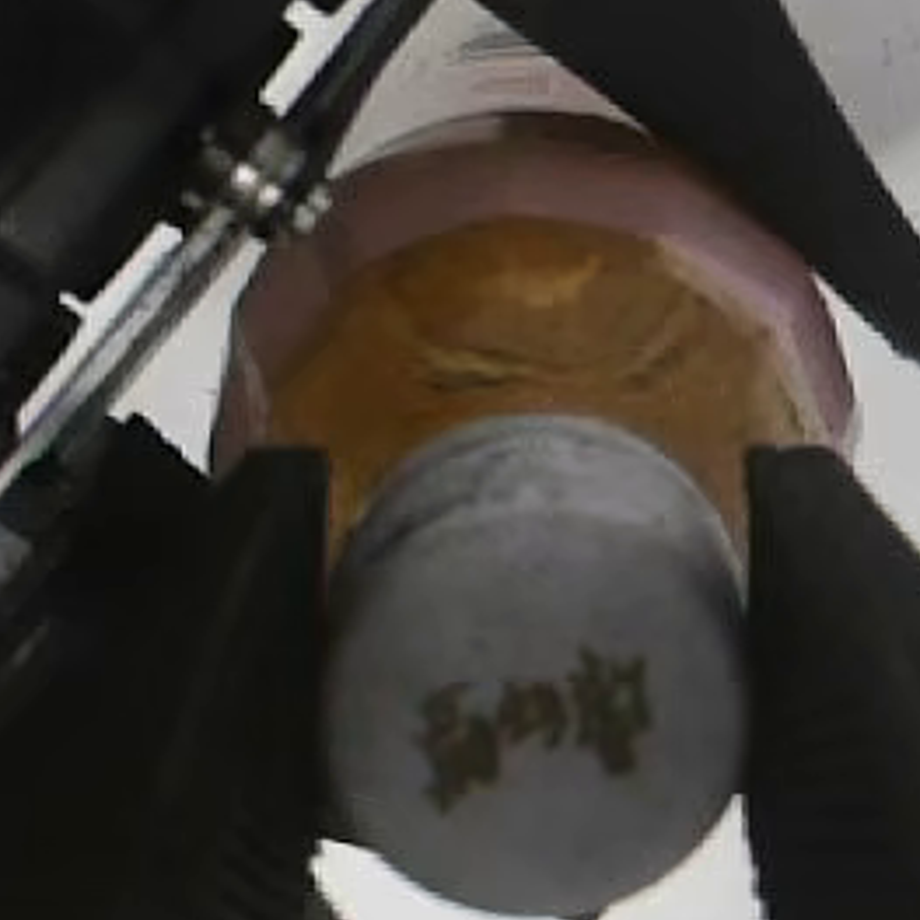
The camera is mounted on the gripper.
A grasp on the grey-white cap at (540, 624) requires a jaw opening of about 2.5 cm.
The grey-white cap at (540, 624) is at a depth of 10.4 cm.
